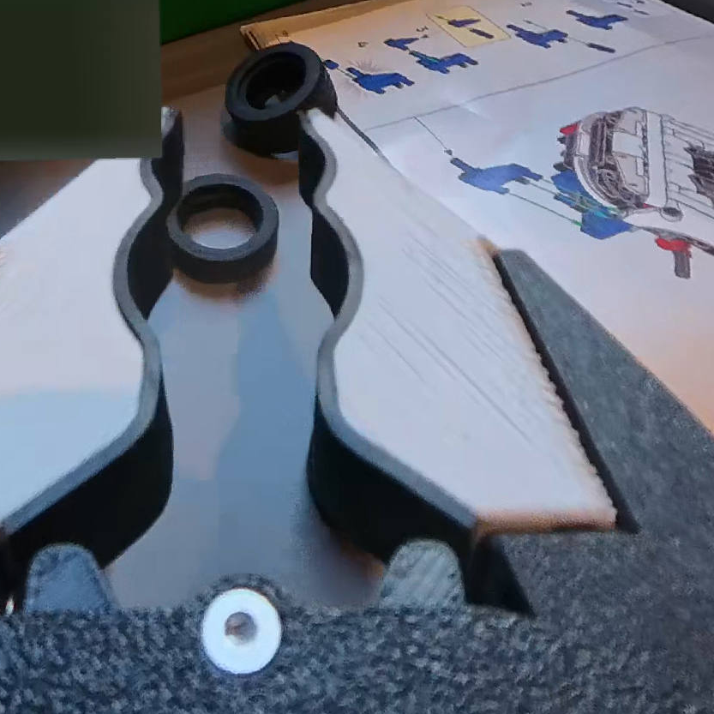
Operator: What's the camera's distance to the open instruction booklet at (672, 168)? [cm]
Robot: 25.2 cm
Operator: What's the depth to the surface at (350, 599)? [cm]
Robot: 20.5 cm
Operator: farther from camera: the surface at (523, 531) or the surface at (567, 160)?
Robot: The surface at (567, 160)
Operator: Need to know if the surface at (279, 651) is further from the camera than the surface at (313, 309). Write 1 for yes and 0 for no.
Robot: 0
